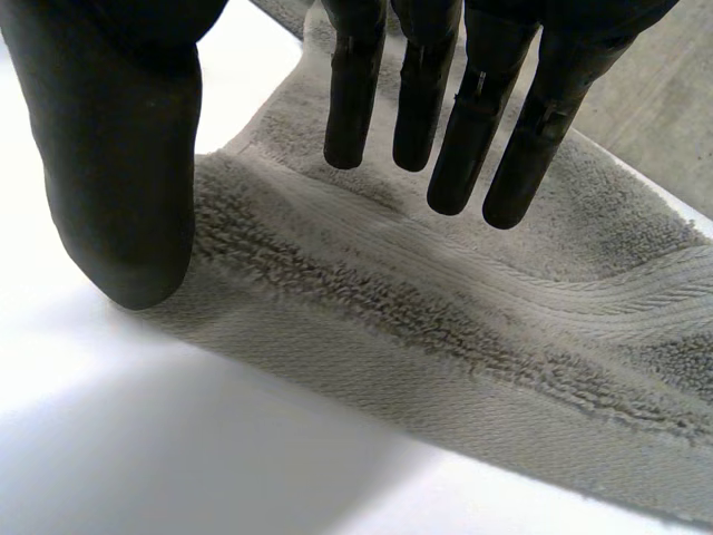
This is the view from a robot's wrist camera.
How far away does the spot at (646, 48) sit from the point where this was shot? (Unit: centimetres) Approximately 62.0 centimetres
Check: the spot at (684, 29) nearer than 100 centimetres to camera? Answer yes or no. Yes
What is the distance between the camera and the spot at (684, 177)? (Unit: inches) Approximately 24.0 inches
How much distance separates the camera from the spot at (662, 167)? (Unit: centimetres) Approximately 62.6 centimetres
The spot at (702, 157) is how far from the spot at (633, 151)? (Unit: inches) Approximately 3.3 inches
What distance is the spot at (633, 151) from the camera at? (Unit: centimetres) Approximately 64.8 centimetres
